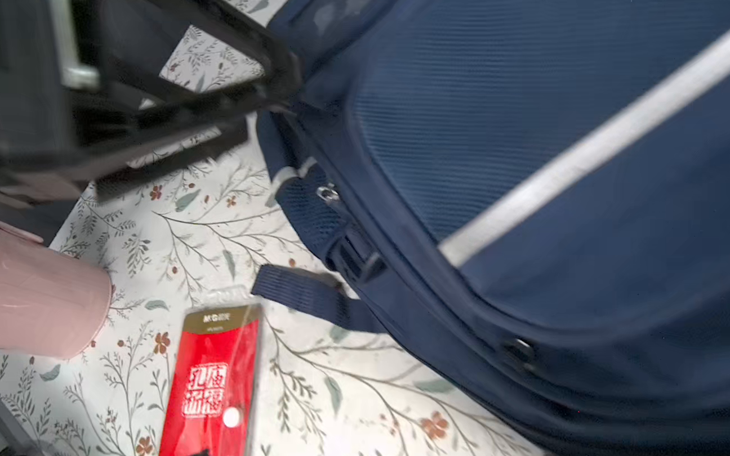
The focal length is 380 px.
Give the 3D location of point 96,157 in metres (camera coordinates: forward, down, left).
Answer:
(0.101, -0.016, 0.068)

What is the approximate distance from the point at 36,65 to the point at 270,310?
23.1cm

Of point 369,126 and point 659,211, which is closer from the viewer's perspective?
point 659,211

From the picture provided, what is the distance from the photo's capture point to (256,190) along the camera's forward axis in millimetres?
364

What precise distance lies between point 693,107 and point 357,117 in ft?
0.407

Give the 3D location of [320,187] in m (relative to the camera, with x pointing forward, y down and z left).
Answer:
(0.271, -0.026, 0.031)

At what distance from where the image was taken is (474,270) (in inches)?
5.34

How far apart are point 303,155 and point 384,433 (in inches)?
7.81

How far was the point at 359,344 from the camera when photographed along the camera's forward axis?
0.860 ft

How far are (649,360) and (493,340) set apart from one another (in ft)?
0.161

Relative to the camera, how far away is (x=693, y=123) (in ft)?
0.403

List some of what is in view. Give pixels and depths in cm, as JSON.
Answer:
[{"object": "bag", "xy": [616, 165], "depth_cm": 12.8}, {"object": "red packet", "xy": [212, 398], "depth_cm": 27.8}]

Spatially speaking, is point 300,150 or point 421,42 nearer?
point 421,42

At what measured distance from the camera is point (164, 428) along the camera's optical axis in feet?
0.936

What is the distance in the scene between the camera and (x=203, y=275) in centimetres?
34.5

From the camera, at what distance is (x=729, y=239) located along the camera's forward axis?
0.355 ft

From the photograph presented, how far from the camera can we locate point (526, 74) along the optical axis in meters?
0.157

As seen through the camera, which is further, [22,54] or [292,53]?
[292,53]
